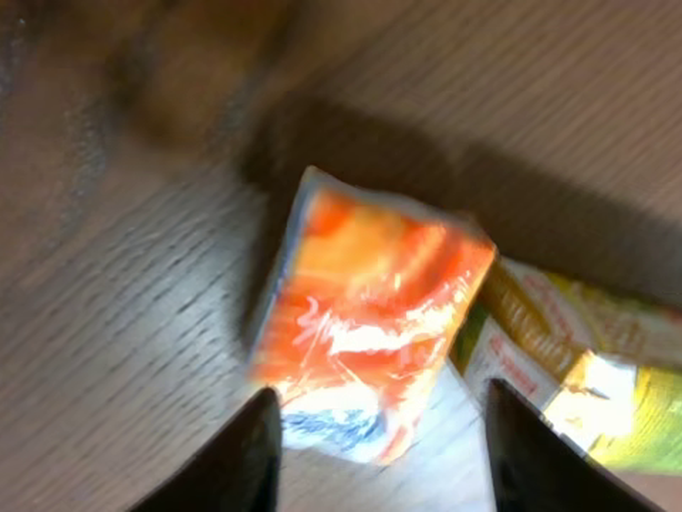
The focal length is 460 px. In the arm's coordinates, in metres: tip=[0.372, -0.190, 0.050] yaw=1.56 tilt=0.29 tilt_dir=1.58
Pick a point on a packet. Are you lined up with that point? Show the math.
Packet: pixel (382, 262)
Spot straight below the gripper: (347, 358)
Error right in the picture ≈ 0.010 m
Error up in the picture ≈ 0.025 m
Picture right, in the arm's axes = (cos(yaw), sin(yaw)) = (cos(1.56), sin(1.56)) = (0.011, 1.000)
Picture up, in the arm's axes = (-sin(yaw), cos(yaw)) = (-1.000, 0.011)
Move = error right · picture right + error up · picture up = 0.010 · (0.011, 1.000) + 0.025 · (-1.000, 0.011) = (-0.025, 0.010) m
Goal = tip + move = (0.372, -0.190) + (-0.025, 0.010) = (0.347, -0.180) m
Length of the move = √((-0.025)² + 0.010²) = 0.027 m
Lined up (within 0.02 m)? 0.027 ≥ 0.02, so no
